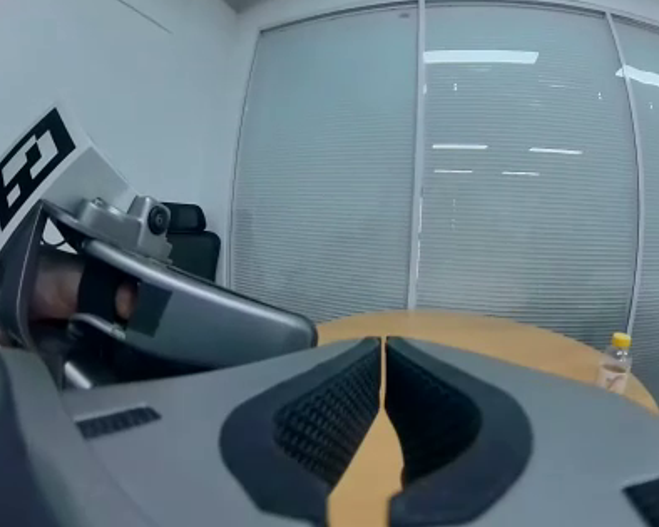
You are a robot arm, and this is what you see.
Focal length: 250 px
### Given the surface at 368,40 and the table @ 512,338, return the one closer to the camera.
the table @ 512,338

### Given the surface at 462,173 and the surface at 158,86, return the one closer to the camera.
the surface at 462,173

### Given the surface at 380,306 and the surface at 439,340, return the one closer to the camera.
the surface at 439,340

